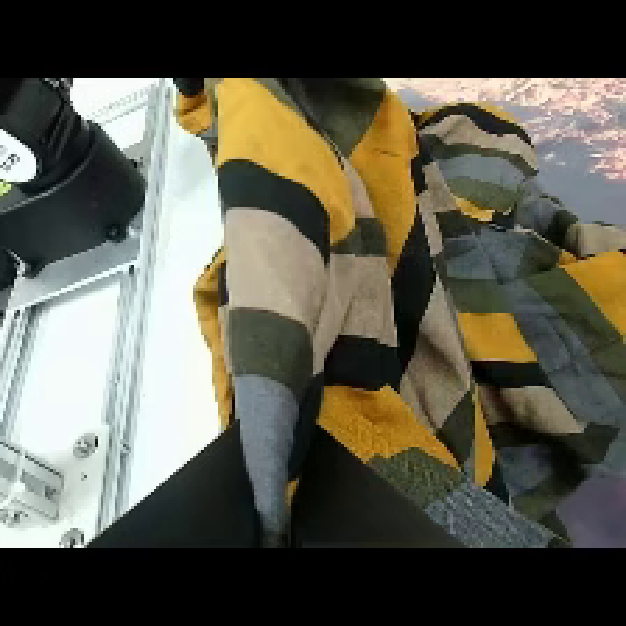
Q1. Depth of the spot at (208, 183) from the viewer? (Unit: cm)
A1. 62.5 cm

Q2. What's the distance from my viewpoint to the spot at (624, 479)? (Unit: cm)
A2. 30.1 cm

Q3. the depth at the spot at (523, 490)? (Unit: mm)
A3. 308 mm

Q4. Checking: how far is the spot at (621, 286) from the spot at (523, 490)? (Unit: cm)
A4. 11.1 cm

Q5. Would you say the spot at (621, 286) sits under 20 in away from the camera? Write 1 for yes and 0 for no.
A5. 1

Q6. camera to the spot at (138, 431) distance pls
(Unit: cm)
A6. 48.2 cm

